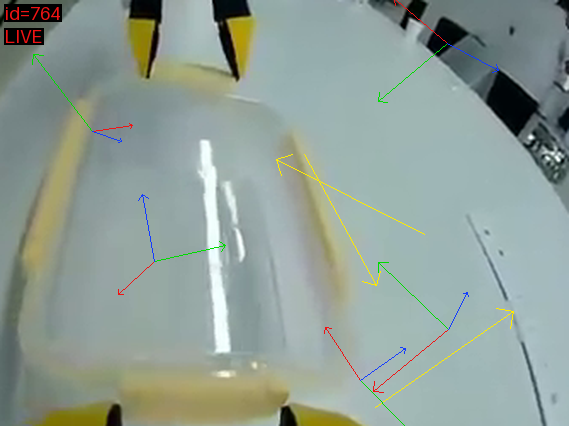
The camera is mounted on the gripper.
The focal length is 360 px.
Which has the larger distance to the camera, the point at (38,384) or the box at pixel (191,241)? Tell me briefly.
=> The box at pixel (191,241) sits farther back.
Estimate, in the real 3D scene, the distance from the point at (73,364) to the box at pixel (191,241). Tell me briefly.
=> They're about 117 mm apart.
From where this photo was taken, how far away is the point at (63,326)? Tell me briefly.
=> The camera is 171 mm from the point at (63,326).
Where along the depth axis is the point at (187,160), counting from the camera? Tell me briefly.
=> Somewhere near 294 mm.
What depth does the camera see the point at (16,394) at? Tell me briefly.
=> 134 mm.
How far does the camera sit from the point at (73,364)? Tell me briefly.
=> Its depth is about 160 mm.
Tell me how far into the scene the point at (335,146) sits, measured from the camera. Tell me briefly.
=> Somewhere near 411 mm.
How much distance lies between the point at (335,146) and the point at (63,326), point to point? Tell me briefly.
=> Somewhere around 335 mm.
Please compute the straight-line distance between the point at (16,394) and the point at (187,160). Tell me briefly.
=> Roughly 223 mm in a straight line.
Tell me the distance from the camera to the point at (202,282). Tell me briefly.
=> The depth is 229 mm.
